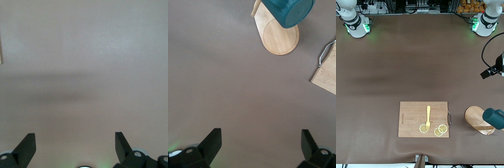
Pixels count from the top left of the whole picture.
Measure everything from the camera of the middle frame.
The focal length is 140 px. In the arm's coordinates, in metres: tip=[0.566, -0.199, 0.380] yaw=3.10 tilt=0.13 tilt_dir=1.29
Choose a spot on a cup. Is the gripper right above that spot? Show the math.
Cup: pixel (288, 10)
Going straight down, the gripper lands at: (270, 80)
Error right in the picture ~ 0.042 m
Error up in the picture ~ 0.169 m
Picture right, in the arm's axes = (cos(yaw), sin(yaw)) = (cos(3.10), sin(3.10)) = (-0.999, 0.042)
Picture up, in the arm's axes = (-sin(yaw), cos(yaw)) = (-0.042, -0.999)
Move = error right * picture right + error up * picture up = 0.042 * (-0.999, 0.042) + 0.169 * (-0.042, -0.999) = (-0.049, -0.167) m
New position = tip + move = (0.566, -0.199) + (-0.049, -0.167) = (0.517, -0.366) m
Length of the move = sqrt((-0.049)**2 + (-0.167)**2) = 0.174 m
Lined up (within 0.02 m)? 0.174 >= 0.02, so no
